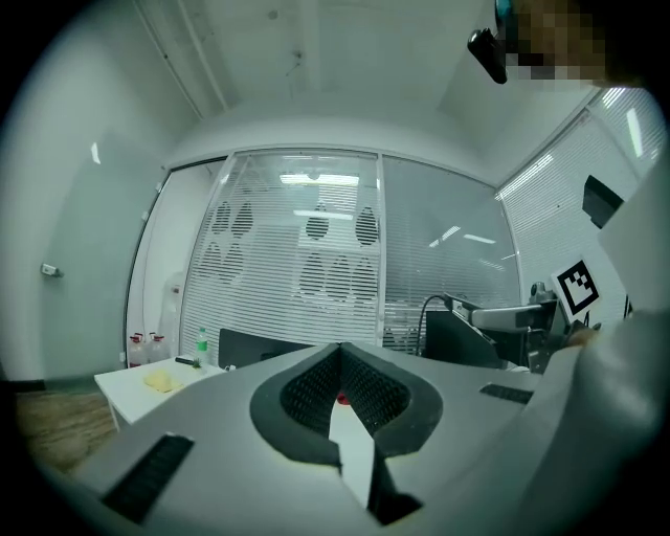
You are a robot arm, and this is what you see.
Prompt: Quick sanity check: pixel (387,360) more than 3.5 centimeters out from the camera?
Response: Yep

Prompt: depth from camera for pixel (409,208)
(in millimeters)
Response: I'd say 962 millimeters.

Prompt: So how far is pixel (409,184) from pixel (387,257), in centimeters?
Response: Approximately 60.5 centimeters.

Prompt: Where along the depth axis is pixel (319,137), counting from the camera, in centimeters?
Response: It's 106.9 centimeters away.

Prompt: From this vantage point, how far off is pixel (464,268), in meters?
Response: About 0.880 meters.

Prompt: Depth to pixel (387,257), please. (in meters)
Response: I'd estimate 0.880 meters.

